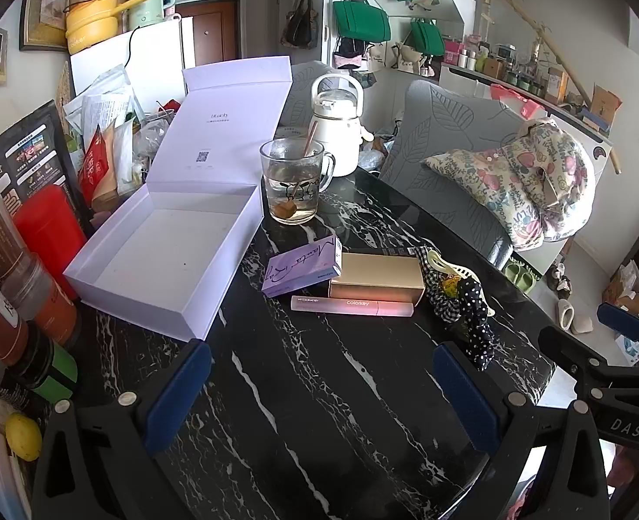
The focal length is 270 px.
Work out how far the surface at (251,121) is from the surface at (427,385). Report lengths in millimetres. Answer in JSON.
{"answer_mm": 442}

Can you measure the surface at (242,372) to the surface at (513,351)? Report lengths in millimetres. Answer in JSON.
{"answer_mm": 305}

If I'm looking through this camera, how far away is the surface at (251,121)? Report lengths in millimetres. Answer in JSON.
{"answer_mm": 387}

Roughly how much farther back than the surface at (276,206) is the surface at (276,37)? Report lengths in millimetres. Answer in JSON.
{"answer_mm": 1843}

Depth to the surface at (242,372), please. Report lengths in millimetres. Answer in JSON.
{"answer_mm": 232}

the surface at (530,355) further than 100 millimetres from cam
Answer in JSON.
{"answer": true}

